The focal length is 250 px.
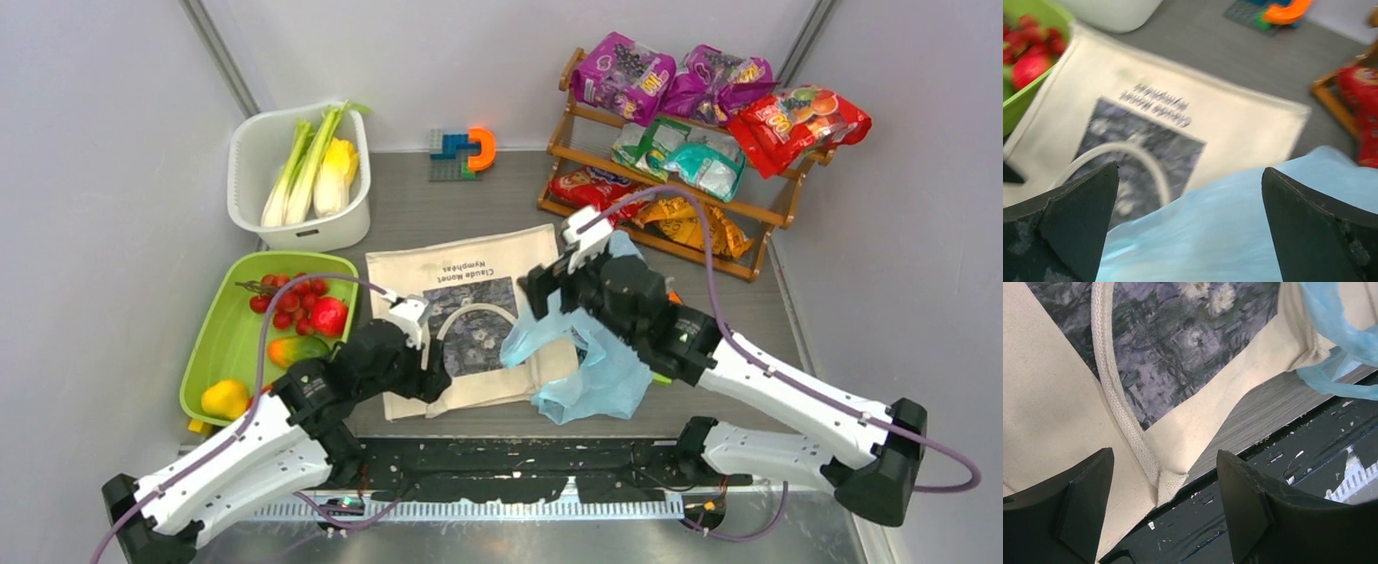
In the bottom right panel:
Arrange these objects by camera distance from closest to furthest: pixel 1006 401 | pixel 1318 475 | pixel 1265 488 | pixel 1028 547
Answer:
pixel 1028 547, pixel 1265 488, pixel 1006 401, pixel 1318 475

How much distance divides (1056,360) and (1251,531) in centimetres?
13.4

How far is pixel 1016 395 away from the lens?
0.435 feet

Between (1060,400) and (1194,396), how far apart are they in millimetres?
96

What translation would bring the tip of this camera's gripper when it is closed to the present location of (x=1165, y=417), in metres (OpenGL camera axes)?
(-0.003, 0.023, -0.041)

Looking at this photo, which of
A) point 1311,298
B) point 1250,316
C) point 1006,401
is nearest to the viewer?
point 1006,401

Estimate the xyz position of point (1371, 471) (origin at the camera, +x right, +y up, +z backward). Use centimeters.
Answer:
(24.7, -6.6, -36.7)

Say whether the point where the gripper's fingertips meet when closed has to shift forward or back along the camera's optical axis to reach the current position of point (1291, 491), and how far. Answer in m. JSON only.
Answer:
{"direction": "back", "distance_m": 0.059}

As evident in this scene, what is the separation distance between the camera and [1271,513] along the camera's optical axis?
0.075m

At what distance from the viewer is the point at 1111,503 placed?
0.181 metres

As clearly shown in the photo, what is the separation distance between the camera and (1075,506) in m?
0.086

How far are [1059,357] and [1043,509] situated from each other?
105 millimetres

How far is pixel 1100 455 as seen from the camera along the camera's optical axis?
125mm

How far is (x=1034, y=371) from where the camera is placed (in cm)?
13.5

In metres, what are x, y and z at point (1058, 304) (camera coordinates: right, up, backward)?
(-0.072, 0.065, -0.133)

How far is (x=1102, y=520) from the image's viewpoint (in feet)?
0.405

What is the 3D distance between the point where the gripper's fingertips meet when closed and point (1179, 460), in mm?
58

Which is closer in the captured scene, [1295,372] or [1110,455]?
[1110,455]

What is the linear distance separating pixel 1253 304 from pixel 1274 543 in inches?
7.02

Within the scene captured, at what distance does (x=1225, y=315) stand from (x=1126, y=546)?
0.235 m

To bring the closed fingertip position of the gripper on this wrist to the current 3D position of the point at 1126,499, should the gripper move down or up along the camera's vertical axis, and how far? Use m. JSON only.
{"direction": "down", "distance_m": 0.038}

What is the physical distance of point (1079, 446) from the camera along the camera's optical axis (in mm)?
161

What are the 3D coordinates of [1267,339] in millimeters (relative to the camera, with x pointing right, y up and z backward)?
(68, 74, -231)

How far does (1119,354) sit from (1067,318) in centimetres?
3.6

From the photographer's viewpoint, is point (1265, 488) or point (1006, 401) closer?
point (1265, 488)

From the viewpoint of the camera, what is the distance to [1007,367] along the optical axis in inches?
5.01

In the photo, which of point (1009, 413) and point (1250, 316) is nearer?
point (1009, 413)
